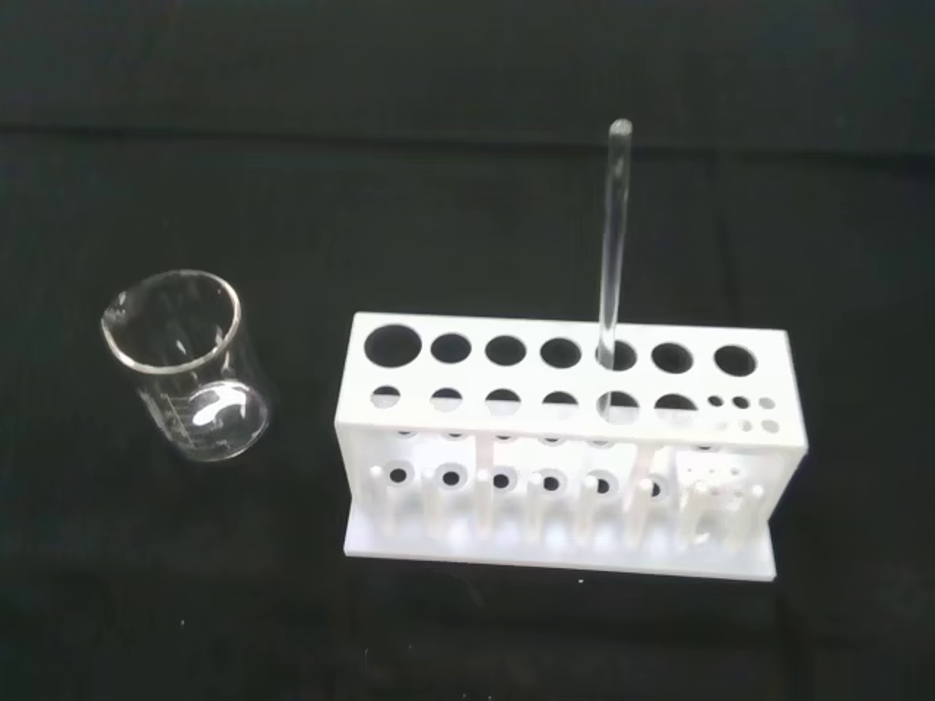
From this photo, how wide is the white test tube rack located at [570, 438]?

13.2 cm

Work out how long the white test tube rack located at [570, 438] is.

22.7 cm

Please report the distance between the lens and the white test tube rack located at [570, 438].

43.3 cm

